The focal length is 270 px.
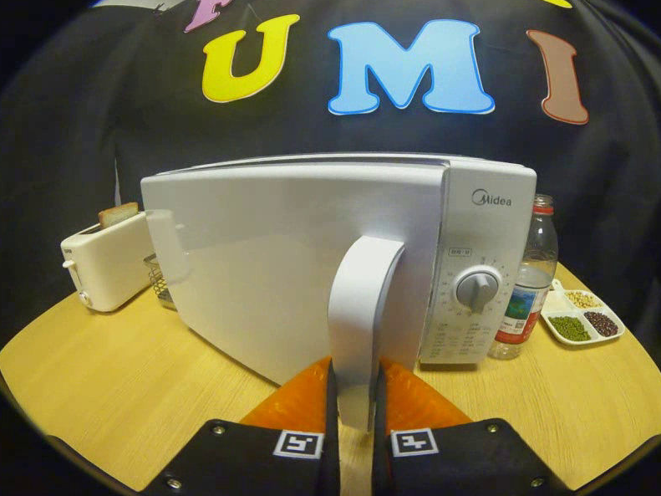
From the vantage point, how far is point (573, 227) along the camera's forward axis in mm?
435

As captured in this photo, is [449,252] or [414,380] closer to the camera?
[414,380]

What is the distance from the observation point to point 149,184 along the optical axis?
0.23 m

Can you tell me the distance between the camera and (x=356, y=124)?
0.53 metres

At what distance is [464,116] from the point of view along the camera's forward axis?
43.7cm

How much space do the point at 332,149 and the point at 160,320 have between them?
0.52m

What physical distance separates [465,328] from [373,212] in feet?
0.63

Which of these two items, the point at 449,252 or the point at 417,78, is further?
the point at 417,78

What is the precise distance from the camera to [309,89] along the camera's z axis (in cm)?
52.4

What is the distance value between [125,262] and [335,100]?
22.83 inches

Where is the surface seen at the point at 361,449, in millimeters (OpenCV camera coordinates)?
(21, 201, 175)

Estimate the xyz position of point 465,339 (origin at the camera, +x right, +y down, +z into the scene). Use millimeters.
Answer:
(131, 103, 230)

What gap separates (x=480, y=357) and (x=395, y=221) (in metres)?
0.24

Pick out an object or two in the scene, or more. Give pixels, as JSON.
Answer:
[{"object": "white microwave", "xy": [282, 275]}, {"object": "water bottle", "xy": [526, 283]}, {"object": "wooden table", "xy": [90, 375]}, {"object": "toaster", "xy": [103, 271]}]

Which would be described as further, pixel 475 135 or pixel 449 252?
pixel 475 135

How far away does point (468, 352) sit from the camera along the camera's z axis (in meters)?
0.24

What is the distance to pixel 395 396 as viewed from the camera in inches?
3.64

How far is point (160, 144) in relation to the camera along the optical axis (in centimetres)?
66.8
